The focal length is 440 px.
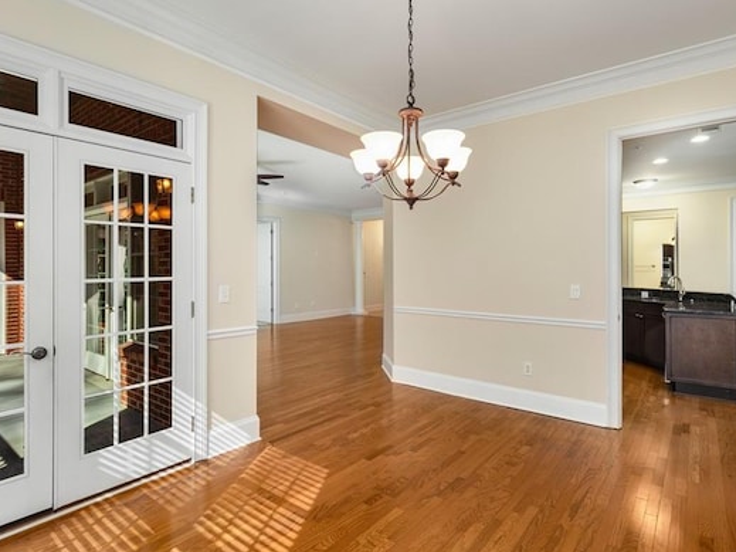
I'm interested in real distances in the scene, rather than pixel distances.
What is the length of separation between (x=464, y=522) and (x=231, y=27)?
3.31 meters

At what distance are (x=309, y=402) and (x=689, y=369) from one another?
153 inches

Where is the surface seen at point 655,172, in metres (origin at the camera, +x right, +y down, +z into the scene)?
(4.26, -1.54, 6.48)

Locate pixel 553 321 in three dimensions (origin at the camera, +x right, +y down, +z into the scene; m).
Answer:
(1.66, 0.40, 3.92)

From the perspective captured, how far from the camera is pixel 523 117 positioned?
13.3 ft

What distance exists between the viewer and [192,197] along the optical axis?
294 centimetres

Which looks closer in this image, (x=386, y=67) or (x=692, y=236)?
(x=386, y=67)

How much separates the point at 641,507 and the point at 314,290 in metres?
8.78

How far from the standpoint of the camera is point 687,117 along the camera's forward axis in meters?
3.30

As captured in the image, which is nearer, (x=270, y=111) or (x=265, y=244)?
(x=270, y=111)

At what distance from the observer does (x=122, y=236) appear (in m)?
2.63

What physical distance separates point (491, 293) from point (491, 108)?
5.84 feet

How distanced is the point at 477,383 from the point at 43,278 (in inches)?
143

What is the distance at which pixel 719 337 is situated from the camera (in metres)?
4.40

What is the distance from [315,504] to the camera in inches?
97.5

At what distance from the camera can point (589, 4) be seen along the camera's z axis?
2.61 m

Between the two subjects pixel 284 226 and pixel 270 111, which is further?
pixel 284 226

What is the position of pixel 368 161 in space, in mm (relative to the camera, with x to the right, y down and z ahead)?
(-1, -634, 2387)

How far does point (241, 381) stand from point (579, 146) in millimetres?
3402

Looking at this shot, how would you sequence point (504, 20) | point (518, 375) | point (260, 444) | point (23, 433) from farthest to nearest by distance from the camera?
1. point (518, 375)
2. point (260, 444)
3. point (504, 20)
4. point (23, 433)

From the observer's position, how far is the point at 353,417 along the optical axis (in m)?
3.85

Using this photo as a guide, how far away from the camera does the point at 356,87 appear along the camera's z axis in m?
3.75

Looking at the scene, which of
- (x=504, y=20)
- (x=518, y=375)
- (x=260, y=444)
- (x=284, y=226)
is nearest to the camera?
(x=504, y=20)
